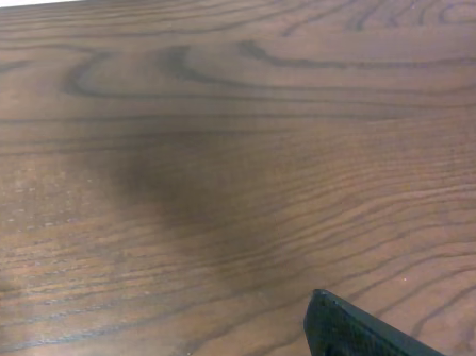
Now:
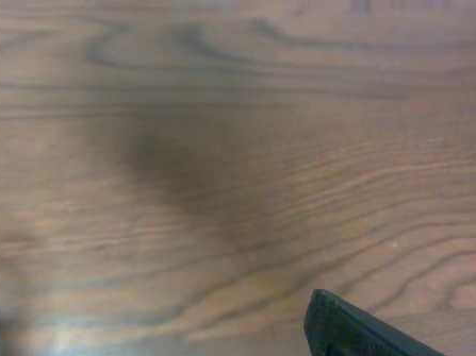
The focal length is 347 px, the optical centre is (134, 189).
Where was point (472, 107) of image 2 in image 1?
out of view
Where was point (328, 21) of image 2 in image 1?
[319, 41]
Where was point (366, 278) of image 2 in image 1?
hidden
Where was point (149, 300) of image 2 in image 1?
[138, 353]
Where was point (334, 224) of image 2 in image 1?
[338, 259]
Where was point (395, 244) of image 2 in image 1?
[405, 279]
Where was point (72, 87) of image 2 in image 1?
[51, 120]
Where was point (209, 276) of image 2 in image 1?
[203, 324]
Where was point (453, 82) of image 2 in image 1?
[453, 100]
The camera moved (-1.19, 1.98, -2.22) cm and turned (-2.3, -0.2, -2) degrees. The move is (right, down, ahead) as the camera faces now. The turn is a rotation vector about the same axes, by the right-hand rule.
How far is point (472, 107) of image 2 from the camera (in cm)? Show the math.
Match in image 1: out of view, so can't triangulate
Depth: about 32.6 cm
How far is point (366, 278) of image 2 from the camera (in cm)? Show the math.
Match in image 1: hidden, so can't triangulate
Depth: about 28.3 cm
